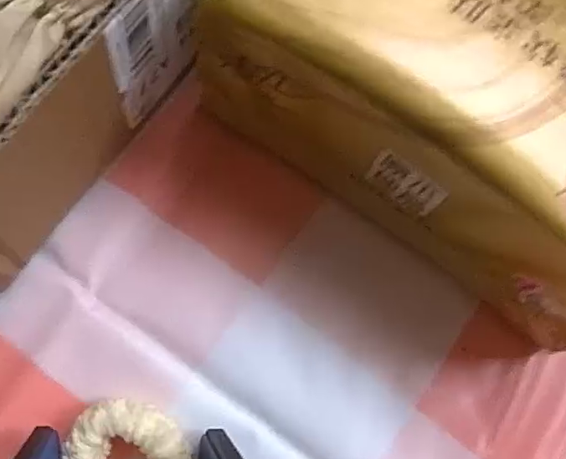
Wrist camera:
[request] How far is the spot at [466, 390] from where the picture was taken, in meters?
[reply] 0.178 meters
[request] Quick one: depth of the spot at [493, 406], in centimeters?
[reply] 17.8 centimeters
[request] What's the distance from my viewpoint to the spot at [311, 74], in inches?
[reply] 5.5 inches
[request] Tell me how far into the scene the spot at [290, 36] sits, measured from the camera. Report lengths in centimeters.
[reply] 13.4 centimeters
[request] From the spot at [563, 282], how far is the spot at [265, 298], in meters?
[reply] 0.083 meters
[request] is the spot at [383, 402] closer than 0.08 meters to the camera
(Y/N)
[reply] N
